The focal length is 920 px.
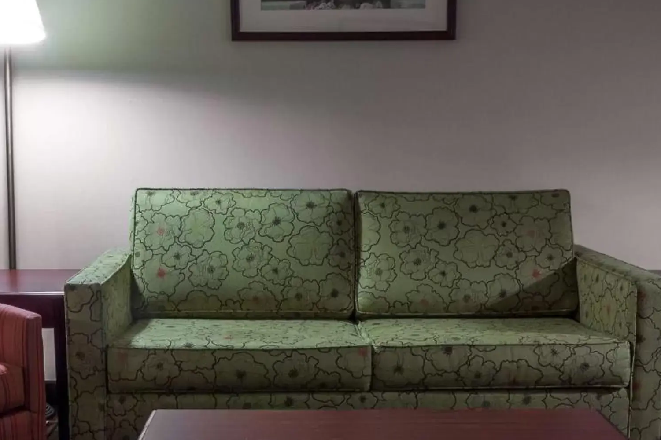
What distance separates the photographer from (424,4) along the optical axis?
3.43m

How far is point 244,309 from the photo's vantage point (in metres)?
3.04

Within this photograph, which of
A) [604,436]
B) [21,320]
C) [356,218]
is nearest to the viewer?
[604,436]

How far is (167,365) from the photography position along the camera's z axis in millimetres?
2580

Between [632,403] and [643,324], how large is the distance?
0.24 m

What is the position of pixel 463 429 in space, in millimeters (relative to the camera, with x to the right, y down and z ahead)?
(285, 454, 2010)

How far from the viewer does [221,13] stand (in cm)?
338

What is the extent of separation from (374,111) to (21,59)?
132cm

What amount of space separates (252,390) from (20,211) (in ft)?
4.26

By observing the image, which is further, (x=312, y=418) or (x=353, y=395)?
(x=353, y=395)

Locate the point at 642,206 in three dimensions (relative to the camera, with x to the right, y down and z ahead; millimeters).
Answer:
(1142, -44, 3568)

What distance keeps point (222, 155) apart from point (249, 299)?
2.16ft

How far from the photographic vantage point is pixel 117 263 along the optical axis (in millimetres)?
2882

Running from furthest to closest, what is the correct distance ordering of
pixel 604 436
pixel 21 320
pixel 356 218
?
pixel 356 218 > pixel 21 320 > pixel 604 436

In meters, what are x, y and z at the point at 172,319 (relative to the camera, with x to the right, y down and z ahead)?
(-0.52, 0.33, 2.98)

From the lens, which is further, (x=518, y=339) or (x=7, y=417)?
(x=518, y=339)

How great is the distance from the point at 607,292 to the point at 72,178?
190 centimetres

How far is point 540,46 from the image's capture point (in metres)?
3.49

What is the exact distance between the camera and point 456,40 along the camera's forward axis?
347 centimetres

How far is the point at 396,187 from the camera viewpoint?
351cm

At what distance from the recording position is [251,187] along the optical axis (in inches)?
134

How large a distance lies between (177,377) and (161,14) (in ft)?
4.73

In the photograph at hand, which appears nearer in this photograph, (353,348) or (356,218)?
(353,348)
